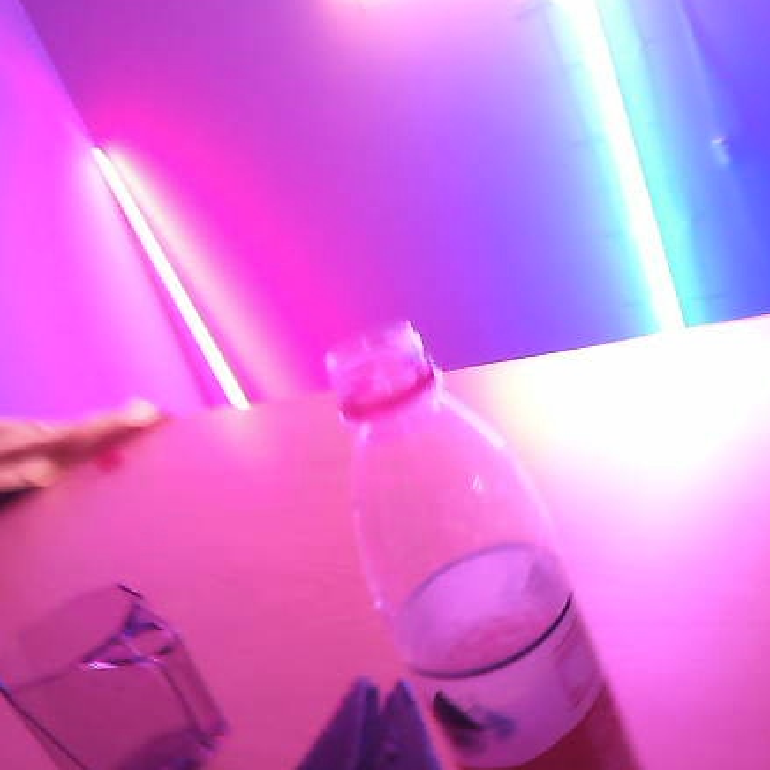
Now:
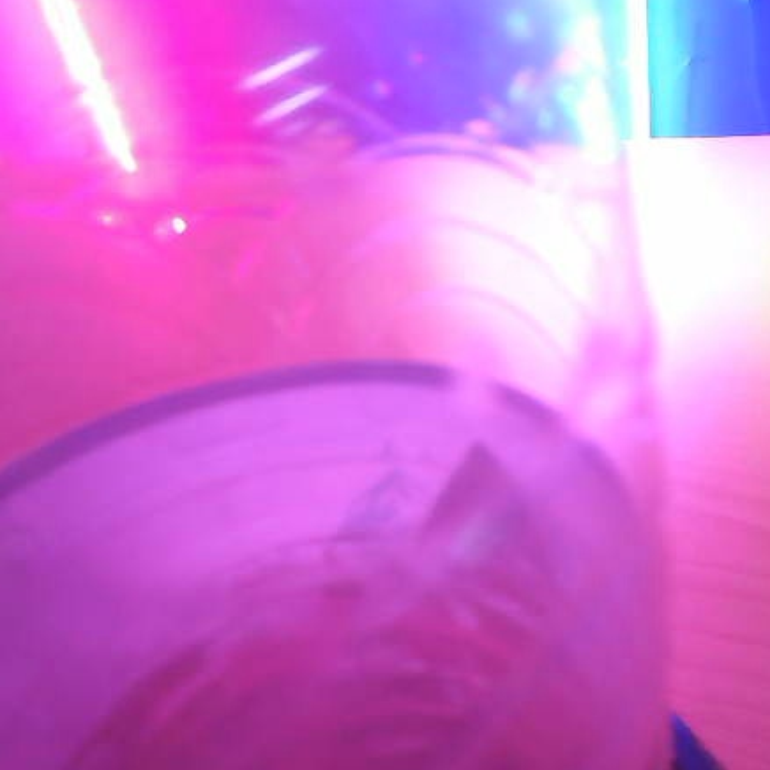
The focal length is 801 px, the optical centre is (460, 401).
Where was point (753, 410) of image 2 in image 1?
[704, 519]
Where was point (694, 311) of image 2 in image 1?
[672, 461]
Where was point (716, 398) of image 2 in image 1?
[684, 515]
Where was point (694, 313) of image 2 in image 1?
[672, 462]
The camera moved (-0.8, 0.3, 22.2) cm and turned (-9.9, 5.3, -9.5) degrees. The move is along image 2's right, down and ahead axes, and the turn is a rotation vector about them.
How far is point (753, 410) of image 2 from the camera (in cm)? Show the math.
Match in image 1: (704, 519)
Lens distortion: small
Without the rotation = (704, 519) rotated by (9.9, -5.3, 9.5) degrees = (612, 410)
Disparity in x = 612 − 753 = -141 px
Pixels from centre = 612 − 460 = 152 px
Depth = (focal length × move right − pixels from centre × move ahead) / disparity = (801 × (-0.8) − 152 × 22.2) / (-141) = (-640.8 − 3374.4) / (-141) = -4015.2 / (-141) = 28.5 cm
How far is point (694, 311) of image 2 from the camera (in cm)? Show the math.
Match in image 1: (672, 461)
Lens distortion: small
Without the rotation = (672, 461) rotated by (9.9, -5.3, 9.5) degrees = (593, 350)
Disparity in x = 593 − 694 = -101 px
Pixels from centre = 593 − 460 = 133 px
Depth = (focal length × move right − pixels from centre × move ahead) / disparity = (801 × (-0.8) − 133 × 22.2) / (-101) = (-640.8 − 2952.6) / (-101) = -3593.4 / (-101) = 35.6 cm
